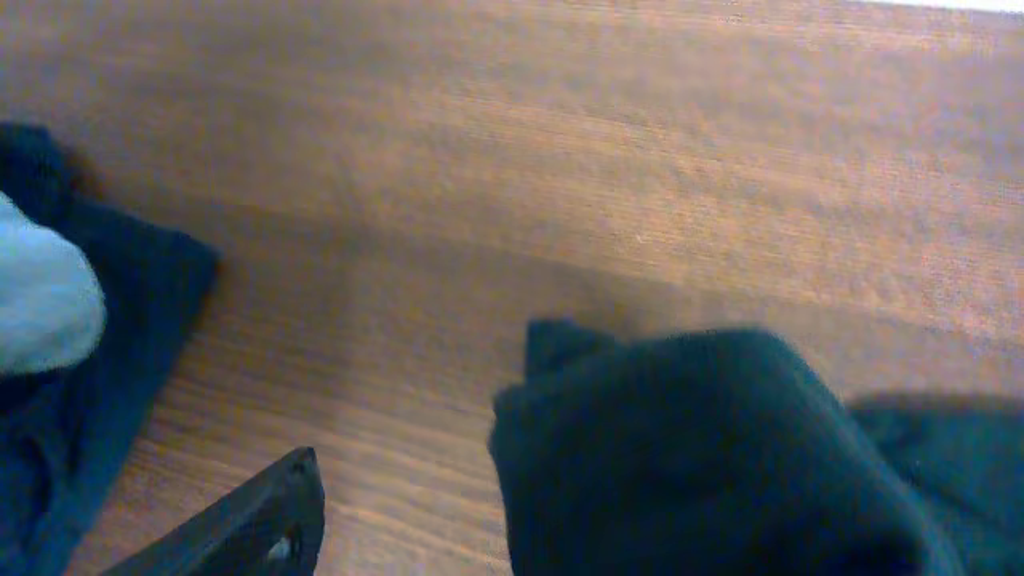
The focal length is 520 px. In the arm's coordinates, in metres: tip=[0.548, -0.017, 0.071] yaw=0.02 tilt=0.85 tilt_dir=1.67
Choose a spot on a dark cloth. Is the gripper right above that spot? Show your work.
Dark cloth: at (72, 410)
Where the gripper would land: (531, 484)
Offset right in the image: about -0.143 m
Offset up in the image: about 0.020 m
Image right, in the arm's axes = (cos(yaw), sin(yaw)) = (cos(0.02), sin(0.02)) = (1.000, 0.020)
Image up, in the arm's axes = (-sin(yaw), cos(yaw)) = (-0.020, 1.000)
Move = offset right * image right + offset up * image up = -0.143 * (1.000, 0.020) + 0.020 * (-0.020, 1.000) = (-0.143, 0.017) m
Target = tip + move = (0.548, -0.017) + (-0.143, 0.017) = (0.405, 0.000) m
Distance to move = sqrt((-0.143)^2 + 0.017^2) = 0.144 m
Lined up (within 0.02 m)? 0.144 >= 0.02, so no
